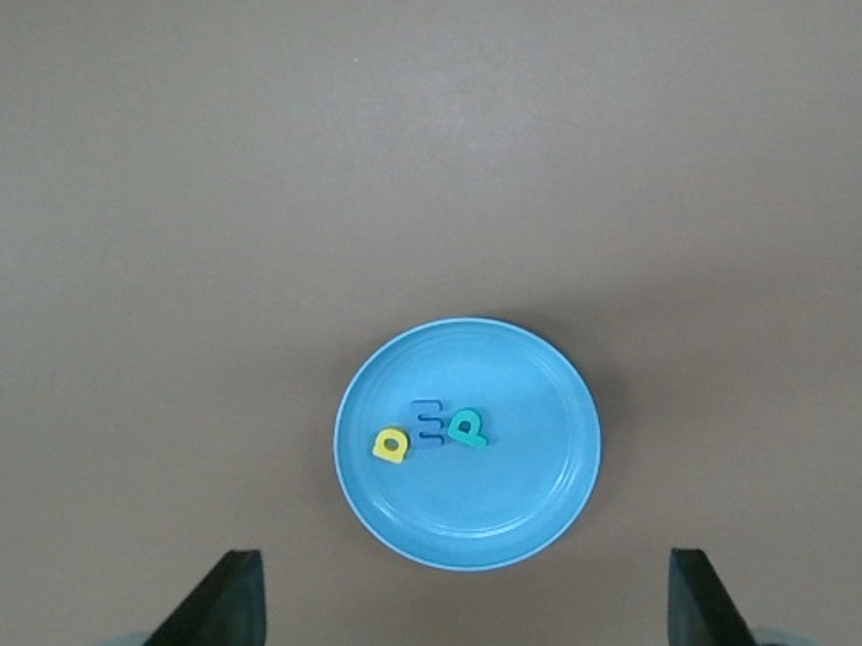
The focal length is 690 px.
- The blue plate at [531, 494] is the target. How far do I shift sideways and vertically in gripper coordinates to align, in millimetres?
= 25 right; 117 down
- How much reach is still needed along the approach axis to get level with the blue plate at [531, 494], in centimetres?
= 36.0
